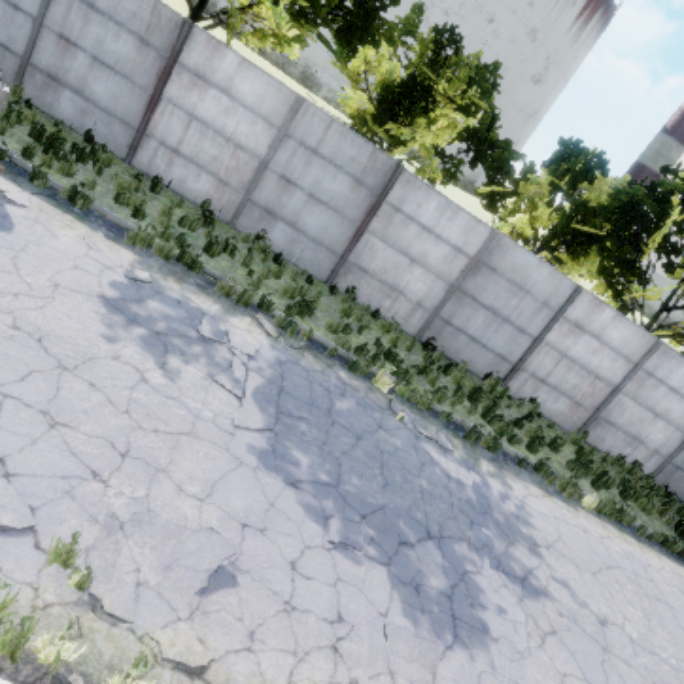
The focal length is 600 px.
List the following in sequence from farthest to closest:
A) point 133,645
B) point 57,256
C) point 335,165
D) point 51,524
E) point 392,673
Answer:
point 335,165, point 57,256, point 392,673, point 51,524, point 133,645

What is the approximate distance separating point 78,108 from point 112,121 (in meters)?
0.83

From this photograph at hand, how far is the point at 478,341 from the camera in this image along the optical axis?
16.7m

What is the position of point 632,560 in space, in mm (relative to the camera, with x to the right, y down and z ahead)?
(6322, 4744, 12553)

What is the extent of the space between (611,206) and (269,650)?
16897mm

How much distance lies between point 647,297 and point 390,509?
631 inches

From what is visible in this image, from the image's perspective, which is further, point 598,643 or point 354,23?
point 354,23

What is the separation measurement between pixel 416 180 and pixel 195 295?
651 cm

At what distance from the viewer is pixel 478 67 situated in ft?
62.6

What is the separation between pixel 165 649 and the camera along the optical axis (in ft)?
18.0

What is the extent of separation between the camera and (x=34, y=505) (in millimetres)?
6097

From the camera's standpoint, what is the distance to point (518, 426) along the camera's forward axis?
50.4ft

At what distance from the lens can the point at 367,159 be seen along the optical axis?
15.2 meters

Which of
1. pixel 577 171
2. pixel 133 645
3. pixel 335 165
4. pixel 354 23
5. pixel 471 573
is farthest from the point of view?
pixel 577 171

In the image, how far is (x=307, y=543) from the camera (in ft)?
25.1

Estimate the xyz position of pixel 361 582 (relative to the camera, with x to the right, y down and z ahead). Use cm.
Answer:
(27, 304, 757)

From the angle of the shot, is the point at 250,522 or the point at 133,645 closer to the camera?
the point at 133,645

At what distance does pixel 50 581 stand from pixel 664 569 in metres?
12.8

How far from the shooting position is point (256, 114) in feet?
49.3

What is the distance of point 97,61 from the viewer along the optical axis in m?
14.8

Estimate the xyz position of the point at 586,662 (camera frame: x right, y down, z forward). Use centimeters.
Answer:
(367, 479, 866)

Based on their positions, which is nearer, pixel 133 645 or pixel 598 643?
pixel 133 645

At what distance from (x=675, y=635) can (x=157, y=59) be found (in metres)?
16.5
